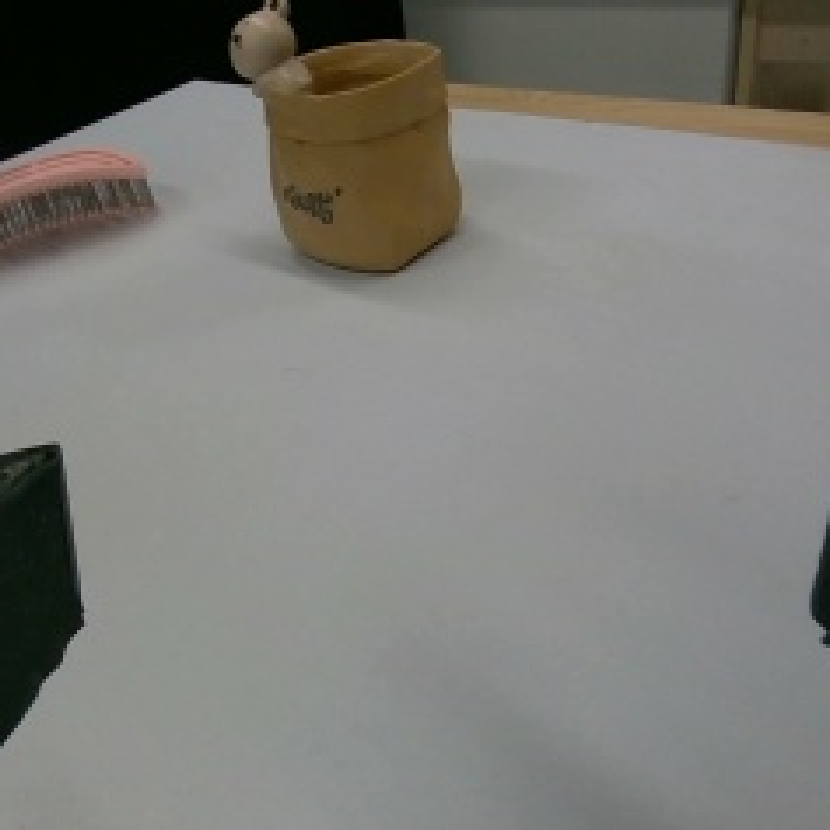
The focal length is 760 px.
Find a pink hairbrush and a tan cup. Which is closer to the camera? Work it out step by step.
Pink hairbrush: at (68, 190), depth: about 41.6 cm
Tan cup: at (365, 190), depth: about 30.3 cm
Depths: 30.3 < 41.6
Closer to the camera: tan cup
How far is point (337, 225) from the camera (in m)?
0.315
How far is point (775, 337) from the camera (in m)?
0.243
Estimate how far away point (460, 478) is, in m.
0.221
